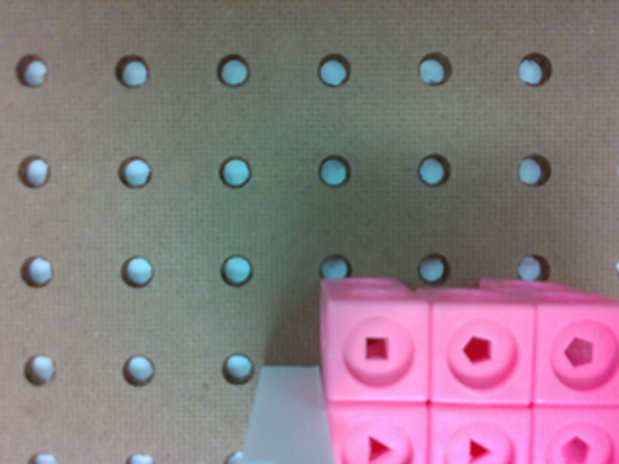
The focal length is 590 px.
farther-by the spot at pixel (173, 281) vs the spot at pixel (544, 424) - 38 millimeters.
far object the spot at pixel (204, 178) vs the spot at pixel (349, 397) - The spot at pixel (204, 178).
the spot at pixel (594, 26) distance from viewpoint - 150 millimeters.
